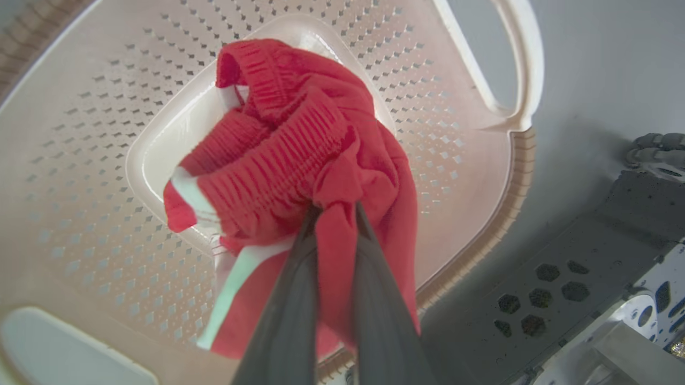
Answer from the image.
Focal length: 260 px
which farther the point at (610, 61) vs the point at (188, 363)	The point at (610, 61)
closer: the point at (494, 55) or the point at (426, 206)	The point at (426, 206)
direct distance the point at (494, 55)–the point at (188, 363)	40.9 centimeters
the point at (150, 367) distance from viewpoint	16.9 centimeters
spatial distance the point at (610, 61) to the point at (150, 367)	57.0 centimeters
viewer distance to the point at (188, 50)	16.9 centimeters
